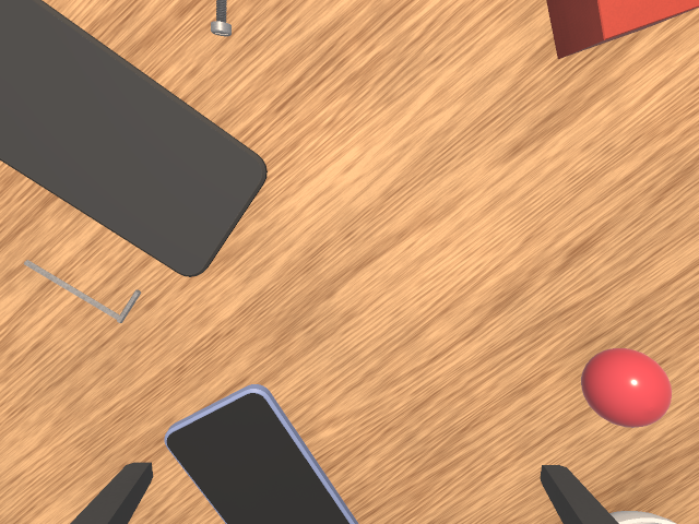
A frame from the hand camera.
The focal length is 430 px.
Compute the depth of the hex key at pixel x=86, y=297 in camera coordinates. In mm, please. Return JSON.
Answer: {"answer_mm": 241}
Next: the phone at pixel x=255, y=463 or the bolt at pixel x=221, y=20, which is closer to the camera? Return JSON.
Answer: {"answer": "bolt"}
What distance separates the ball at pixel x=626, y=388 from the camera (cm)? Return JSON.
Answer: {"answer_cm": 22.4}
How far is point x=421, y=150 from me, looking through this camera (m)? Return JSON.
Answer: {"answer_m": 0.228}
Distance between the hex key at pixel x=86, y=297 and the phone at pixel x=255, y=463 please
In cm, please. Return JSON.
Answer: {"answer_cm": 13.9}
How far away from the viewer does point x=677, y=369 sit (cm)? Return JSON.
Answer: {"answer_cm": 26.4}
